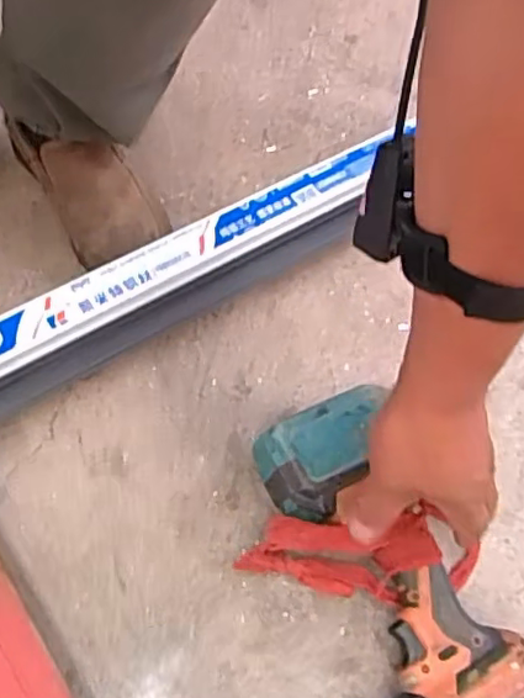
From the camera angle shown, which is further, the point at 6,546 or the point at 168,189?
the point at 168,189

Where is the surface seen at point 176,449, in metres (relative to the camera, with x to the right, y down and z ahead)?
(-0.076, 0.085, 0.601)

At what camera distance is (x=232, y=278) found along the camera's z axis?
0.644 metres

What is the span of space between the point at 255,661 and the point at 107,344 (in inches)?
10.71

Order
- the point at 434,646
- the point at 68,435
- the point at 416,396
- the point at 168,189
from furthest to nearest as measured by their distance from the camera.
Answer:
the point at 168,189 > the point at 68,435 > the point at 434,646 > the point at 416,396

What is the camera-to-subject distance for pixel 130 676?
534 millimetres

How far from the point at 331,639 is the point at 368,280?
1.047ft

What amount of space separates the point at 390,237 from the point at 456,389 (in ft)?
0.284

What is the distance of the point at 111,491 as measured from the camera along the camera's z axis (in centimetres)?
58.5

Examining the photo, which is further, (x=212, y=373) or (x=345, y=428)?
(x=212, y=373)

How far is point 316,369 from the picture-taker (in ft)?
2.112

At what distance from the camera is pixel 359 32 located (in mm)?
884

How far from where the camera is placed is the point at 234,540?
1.887 ft

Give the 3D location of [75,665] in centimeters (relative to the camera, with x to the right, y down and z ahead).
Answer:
(-14.5, 24.0, 53.5)

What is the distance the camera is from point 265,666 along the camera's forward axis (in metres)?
0.541

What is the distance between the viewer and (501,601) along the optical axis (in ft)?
1.909

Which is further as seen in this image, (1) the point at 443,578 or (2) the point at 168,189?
(2) the point at 168,189

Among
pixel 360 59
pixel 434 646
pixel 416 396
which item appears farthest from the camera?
pixel 360 59

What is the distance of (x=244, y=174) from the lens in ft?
2.423

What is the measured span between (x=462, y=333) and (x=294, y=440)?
20.5 cm

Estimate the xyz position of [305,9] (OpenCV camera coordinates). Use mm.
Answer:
(54, -451, 899)

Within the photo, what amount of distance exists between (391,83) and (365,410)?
464 mm

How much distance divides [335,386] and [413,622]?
0.198m
